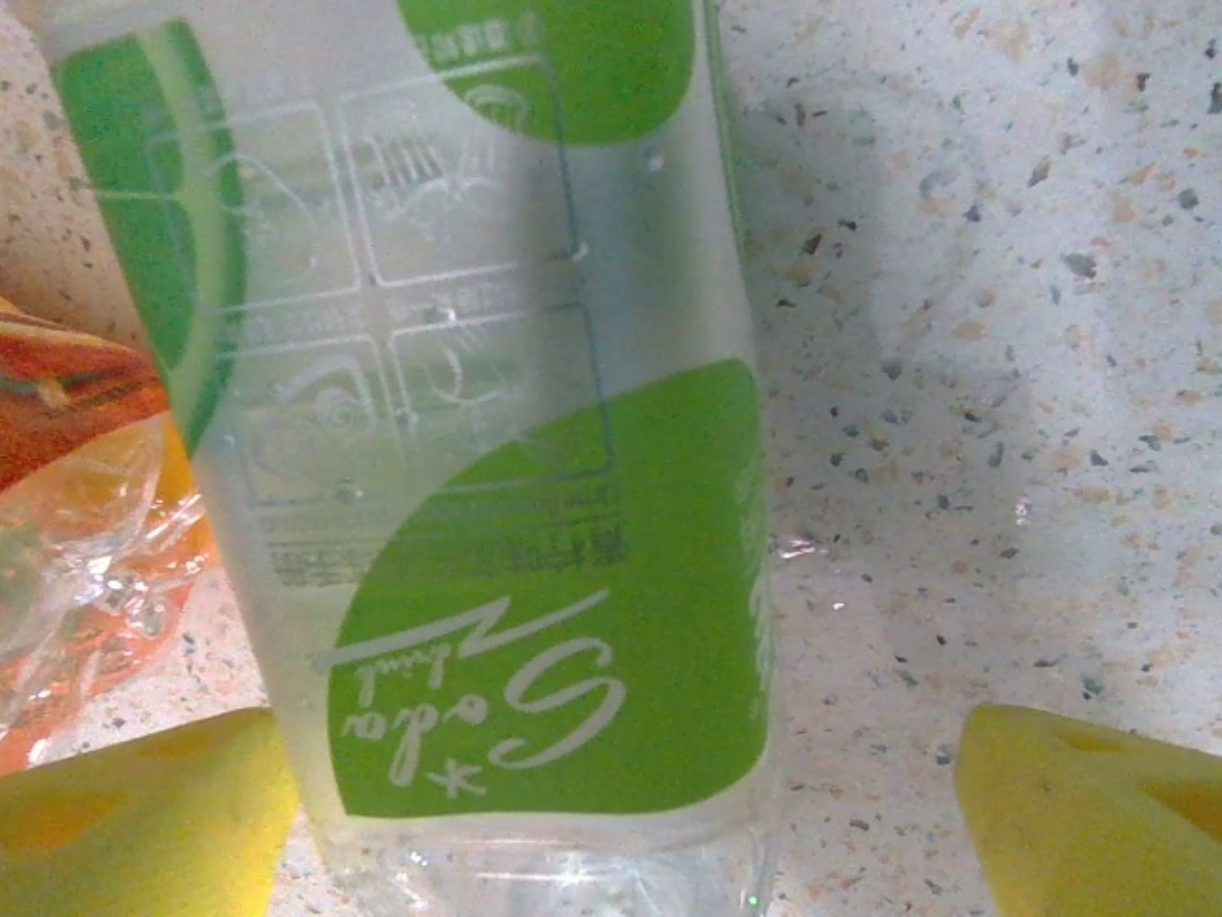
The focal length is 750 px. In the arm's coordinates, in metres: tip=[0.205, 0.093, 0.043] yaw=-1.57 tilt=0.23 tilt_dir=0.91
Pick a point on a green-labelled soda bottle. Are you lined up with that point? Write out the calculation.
Green-labelled soda bottle: pixel (518, 478)
Spot straight below the gripper: (624, 743)
Gap right in the image ≈ -0.006 m
Gap up in the image ≈ 0.040 m
Image right, in the arm's axes = (cos(yaw), sin(yaw)) = (cos(-1.57), sin(-1.57)) = (0.001, -1.000)
Image up, in the arm's axes = (-sin(yaw), cos(yaw)) = (1.000, 0.001)
Move = gap right × image right + gap up × image up = -0.006 × (0.001, -1.000) + 0.040 × (1.000, 0.001) = (0.040, 0.006) m
Target = tip + move = (0.205, 0.093) + (0.040, 0.006) = (0.245, 0.099) m
Distance to move = √(0.040² + 0.006²) = 0.040 m
Lined up (within 0.02 m)? 0.040 ≥ 0.02, so no
